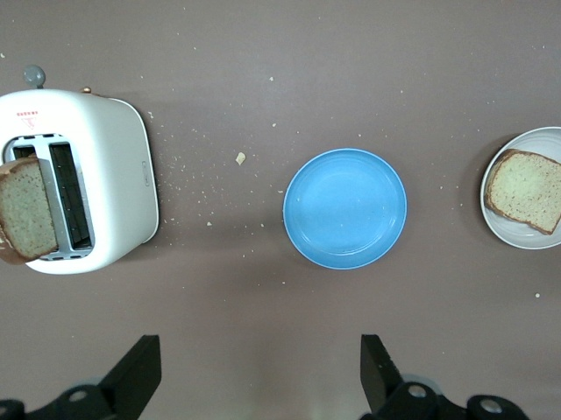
Q1. In which direction and by how much should the end effector translate sideways to align with the blue plate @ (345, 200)?
A1. 113 mm to the right

Q2. To grab the toaster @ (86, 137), do I steer left or right?
A2. left

Q3. Wrist camera view: which way, up or down, to aim the gripper at the toaster?
A3. up

